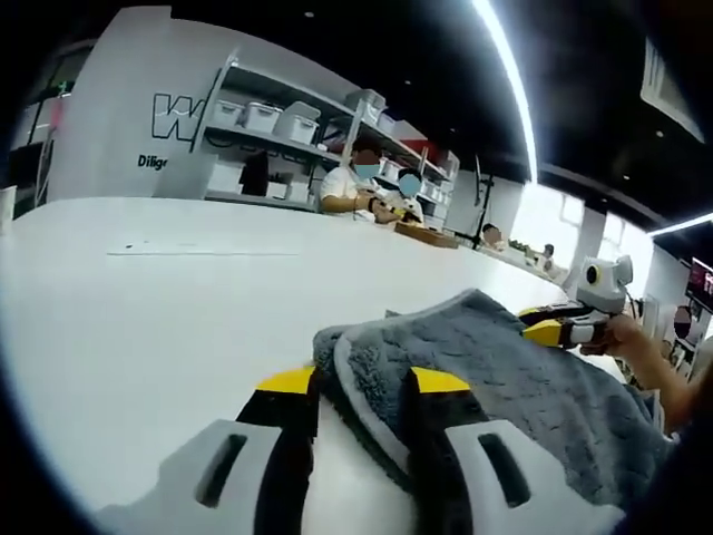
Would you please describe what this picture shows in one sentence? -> A gripper with yellow-tipped jaws is at the edge of a grey towel on a white table, while a hand holds a similar gripper on the right and people sit near shelves of white bins in the background.
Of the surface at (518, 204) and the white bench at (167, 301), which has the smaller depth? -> the white bench at (167, 301)
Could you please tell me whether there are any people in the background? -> Yes, there are people in the background.
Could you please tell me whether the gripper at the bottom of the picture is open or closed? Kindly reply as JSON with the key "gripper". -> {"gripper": "open"}
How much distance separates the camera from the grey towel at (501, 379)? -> roughly 0.4 feet
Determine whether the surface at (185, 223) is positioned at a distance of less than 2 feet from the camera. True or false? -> true
